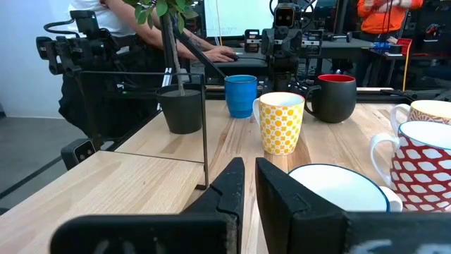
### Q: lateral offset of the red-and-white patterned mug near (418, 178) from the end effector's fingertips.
22.4 centimetres to the right, more or less.

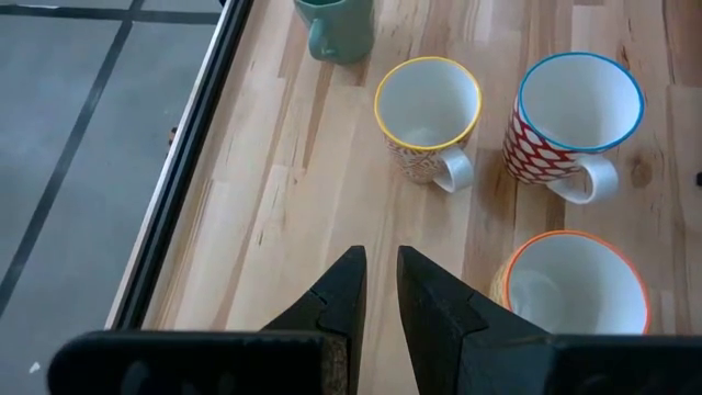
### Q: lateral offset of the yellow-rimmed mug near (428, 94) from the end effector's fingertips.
5.7 centimetres to the right, more or less.

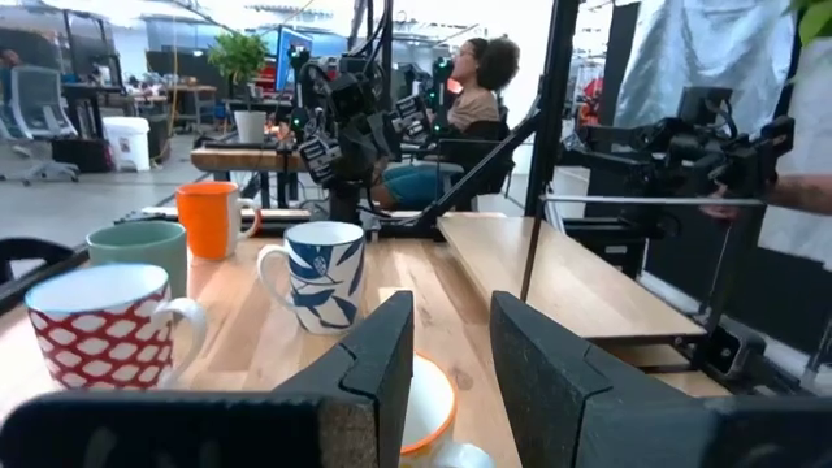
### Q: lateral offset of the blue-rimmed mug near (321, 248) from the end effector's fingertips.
10.6 centimetres to the left, more or less.

